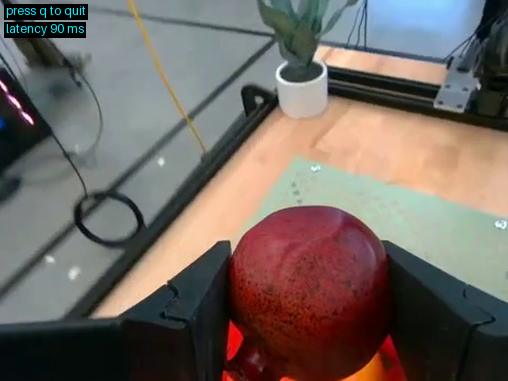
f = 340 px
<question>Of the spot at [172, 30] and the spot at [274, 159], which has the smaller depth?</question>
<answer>The spot at [274, 159].</answer>
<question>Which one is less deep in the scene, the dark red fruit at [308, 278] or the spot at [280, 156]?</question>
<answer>The dark red fruit at [308, 278].</answer>
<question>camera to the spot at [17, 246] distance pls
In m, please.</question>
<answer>~1.843 m.</answer>
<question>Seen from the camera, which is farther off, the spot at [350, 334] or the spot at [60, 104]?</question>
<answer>The spot at [60, 104].</answer>
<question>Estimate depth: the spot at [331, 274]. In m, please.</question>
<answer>~0.083 m.</answer>
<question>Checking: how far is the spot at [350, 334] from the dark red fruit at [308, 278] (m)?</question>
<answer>~0.017 m.</answer>
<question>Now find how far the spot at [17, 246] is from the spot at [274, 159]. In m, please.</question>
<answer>~1.806 m.</answer>
